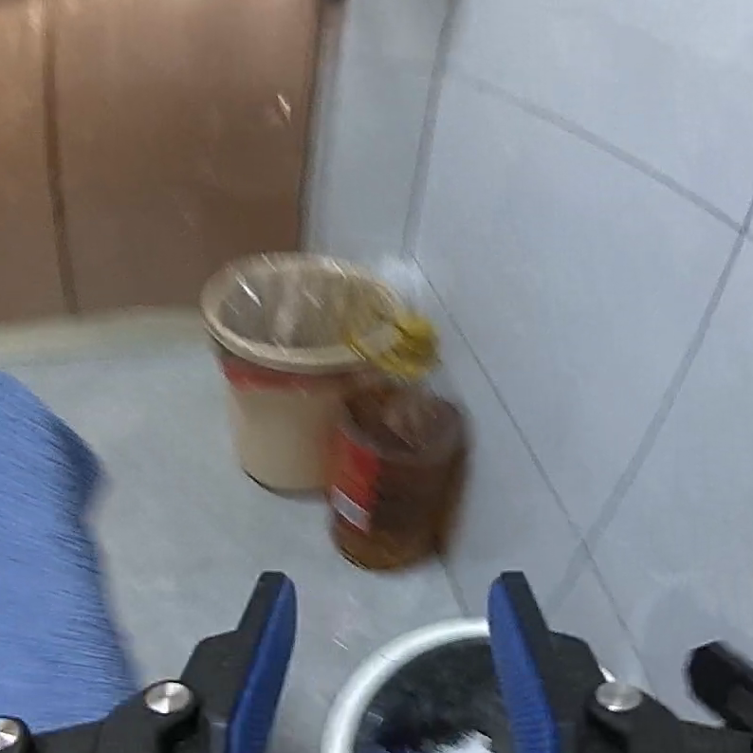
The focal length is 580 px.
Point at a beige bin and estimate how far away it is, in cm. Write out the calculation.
Pixel: (287, 319)
Edge pixels: (237, 450), (321, 256)
Size in pixels = sqrt((321 - 237)^2 + (450 - 256)^2) = 211 px
Real size ≈ 32.1 cm
Depth = focal length * real size / size in pixels = 580 * 32.1 / 211 = 88.2 cm
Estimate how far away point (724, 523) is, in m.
0.324
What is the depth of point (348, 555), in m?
0.798
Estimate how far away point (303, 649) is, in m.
0.692
